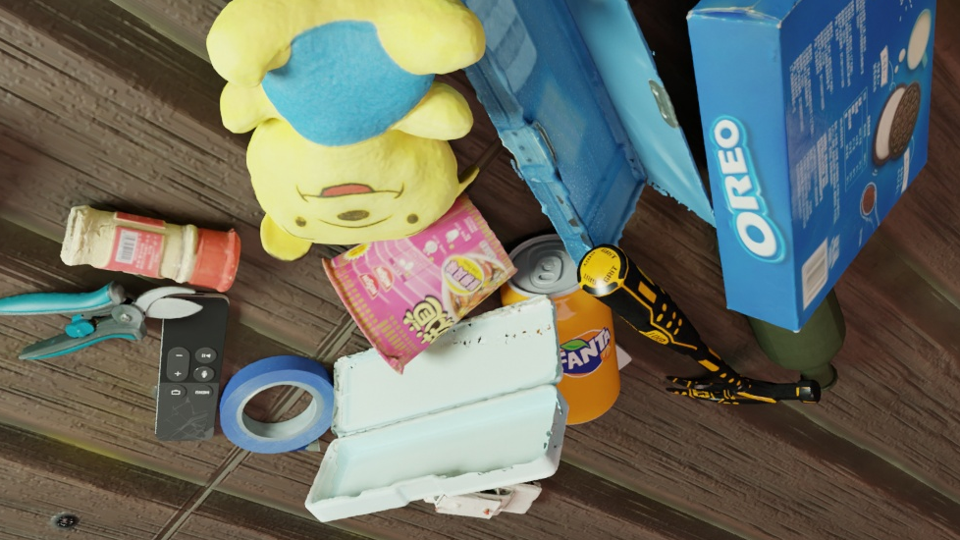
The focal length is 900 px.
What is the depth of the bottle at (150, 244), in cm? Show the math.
Edge pixels: (65, 232), (239, 263)
Actual span across the view ≈ 11.5 cm
Span in the image = √((239 − 65)² + (263 − 232)²) = 177 px
Distance from the camera = focal length × actual span / span in the image = 900 × 11.5 / 177 = 58.5 cm
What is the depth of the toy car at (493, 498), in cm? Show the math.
Edge pixels: (434, 508), (541, 492)
Actual span across the view ≈ 10.0 cm
Span in the image = √((541 − 434)² + (508 − 492)²) = 108 px
Distance from the camera = focal length × actual span / span in the image = 900 × 10.0 / 108 = 83.3 cm
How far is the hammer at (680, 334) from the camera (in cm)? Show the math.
Edge pixels: (589, 250), (815, 402)
Actual span across the view ≈ 20.9 cm
Span in the image = √((815 − 589)² + (402 − 250)²) = 272 px
Distance from the camera = focal length × actual span / span in the image = 900 × 20.9 / 272 = 69.2 cm
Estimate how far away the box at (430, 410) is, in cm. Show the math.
Edge pixels: (322, 458), (567, 408)
Actual span across the view ≈ 17.6 cm
Span in the image = √((567 − 322)² + (458 − 408)²) = 250 px
Distance from the camera = focal length × actual span / span in the image = 900 × 17.6 / 250 = 63.4 cm
